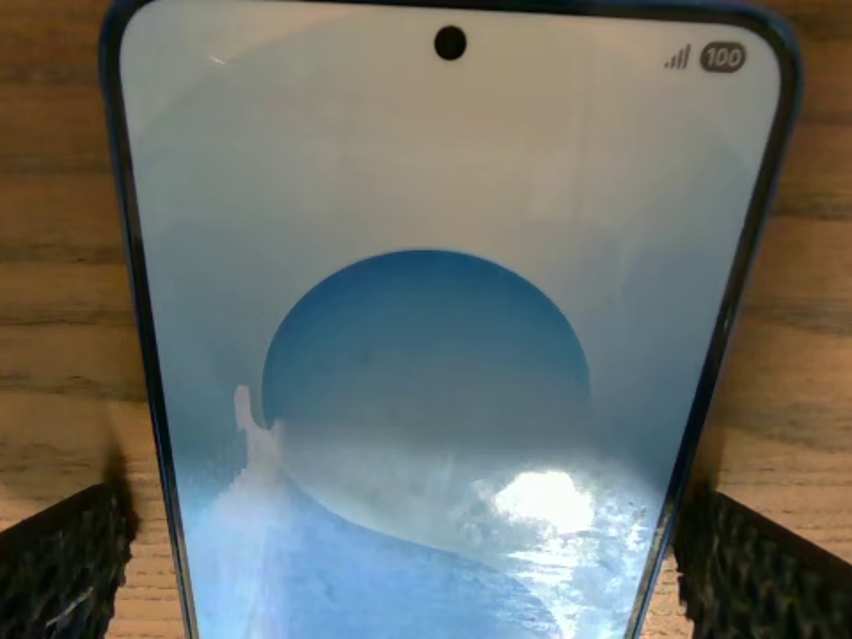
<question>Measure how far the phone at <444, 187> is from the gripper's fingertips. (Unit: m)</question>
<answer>0.057</answer>
